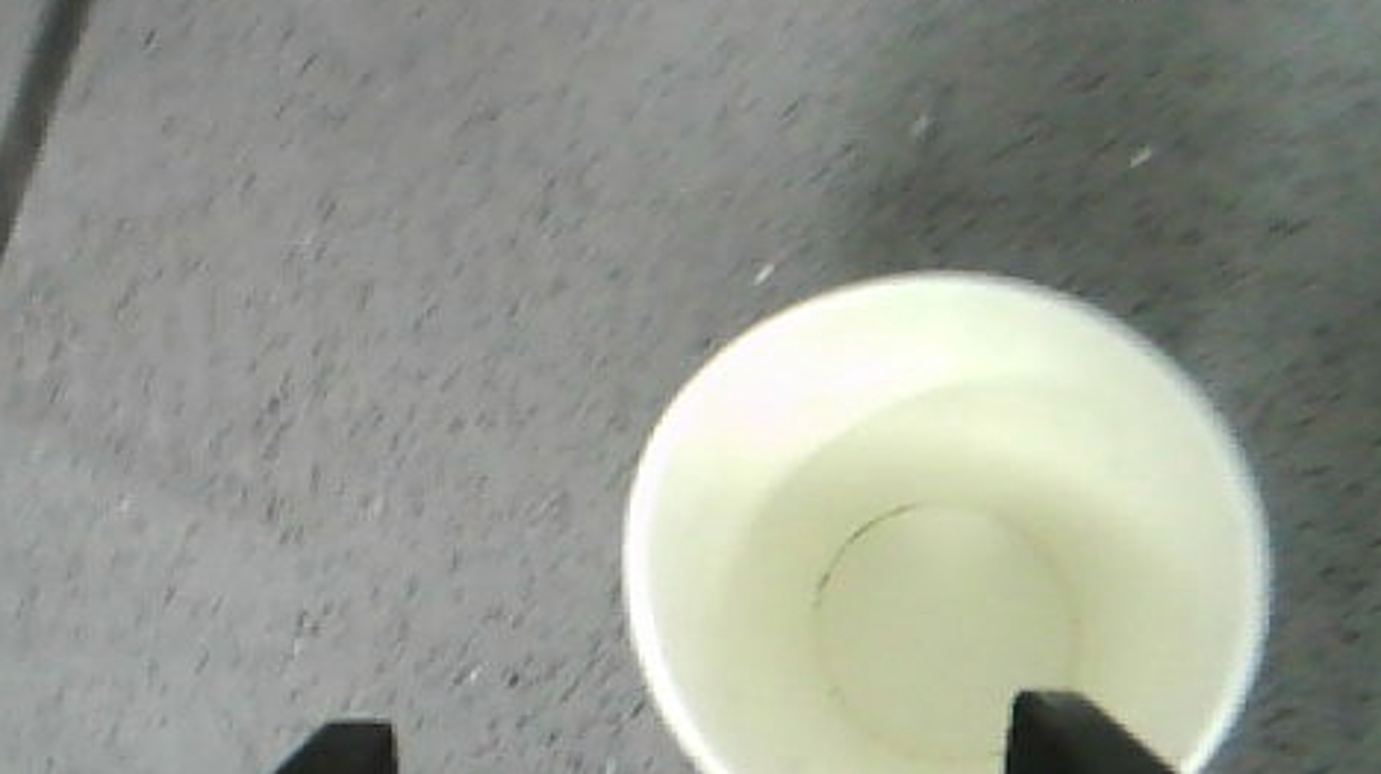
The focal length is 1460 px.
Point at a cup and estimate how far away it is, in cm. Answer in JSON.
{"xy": [940, 495], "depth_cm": 31.7}
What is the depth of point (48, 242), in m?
0.40
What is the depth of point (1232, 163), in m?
0.34
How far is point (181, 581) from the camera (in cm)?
36.5
